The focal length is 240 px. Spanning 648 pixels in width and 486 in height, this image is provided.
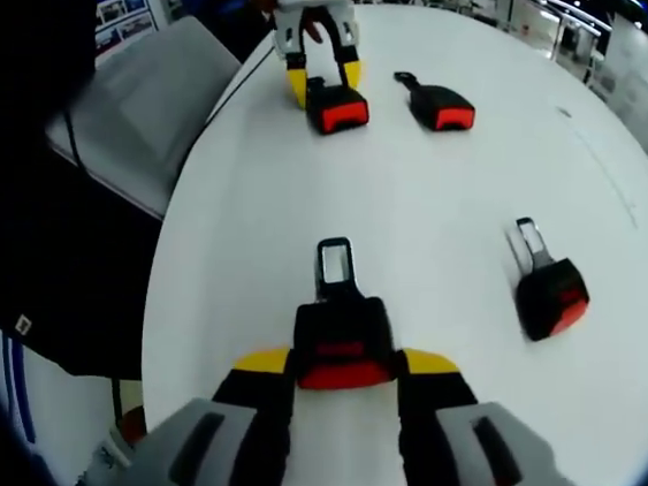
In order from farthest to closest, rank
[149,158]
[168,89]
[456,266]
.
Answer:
[168,89]
[149,158]
[456,266]

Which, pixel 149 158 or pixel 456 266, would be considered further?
pixel 149 158

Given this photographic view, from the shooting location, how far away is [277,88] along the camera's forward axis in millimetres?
299

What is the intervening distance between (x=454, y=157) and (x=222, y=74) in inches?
18.49

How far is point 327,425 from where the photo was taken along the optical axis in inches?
4.36

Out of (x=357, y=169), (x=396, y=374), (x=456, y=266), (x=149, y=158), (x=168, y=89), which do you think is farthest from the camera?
(x=168, y=89)

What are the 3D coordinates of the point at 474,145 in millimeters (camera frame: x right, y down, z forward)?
(147, -96, 192)

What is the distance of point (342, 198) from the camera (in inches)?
7.11

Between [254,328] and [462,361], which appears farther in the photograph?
[254,328]

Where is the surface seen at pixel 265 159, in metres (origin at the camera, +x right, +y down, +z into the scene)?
(-0.056, -0.079, 0.217)

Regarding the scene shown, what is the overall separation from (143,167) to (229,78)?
0.32 meters

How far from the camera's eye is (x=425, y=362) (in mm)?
87

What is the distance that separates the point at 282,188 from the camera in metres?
0.20

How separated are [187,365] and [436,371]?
157mm

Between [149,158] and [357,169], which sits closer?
[357,169]

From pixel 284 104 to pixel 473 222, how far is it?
0.828 ft

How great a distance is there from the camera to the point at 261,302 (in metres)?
0.15

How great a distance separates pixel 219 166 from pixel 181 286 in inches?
4.99

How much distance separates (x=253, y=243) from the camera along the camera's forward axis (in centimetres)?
17.4

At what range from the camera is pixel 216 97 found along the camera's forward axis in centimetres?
36.8

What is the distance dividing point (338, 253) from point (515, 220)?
0.14 m

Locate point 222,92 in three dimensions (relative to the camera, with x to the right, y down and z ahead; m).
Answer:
(-0.201, -0.292, 0.381)

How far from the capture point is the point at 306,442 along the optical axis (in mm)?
107
